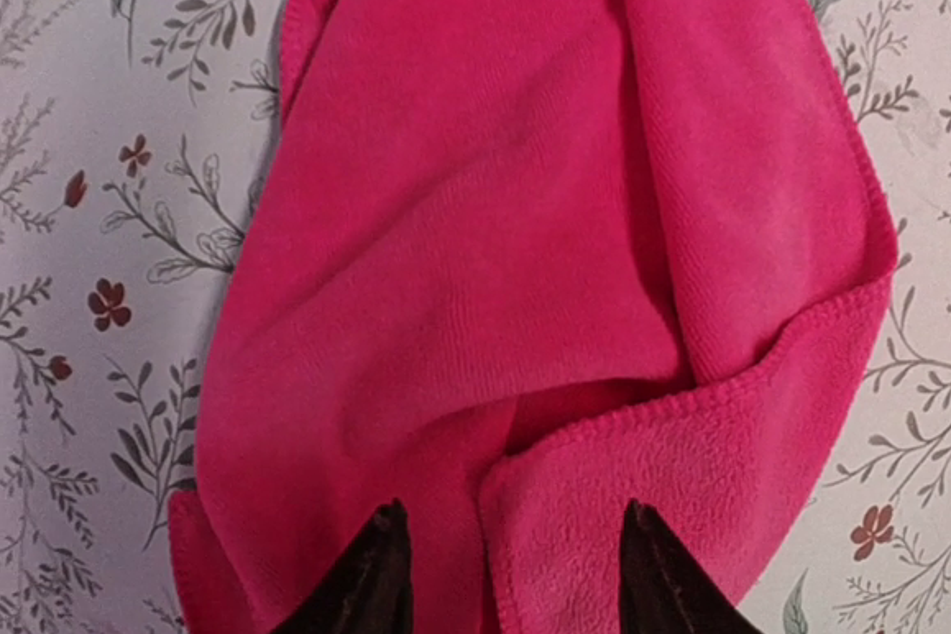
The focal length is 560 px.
Would the gripper have to move left or right to meet the pink towel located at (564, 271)?
Answer: right
Can you tell how far the pink towel is from the camera?
Answer: about 13.3 cm
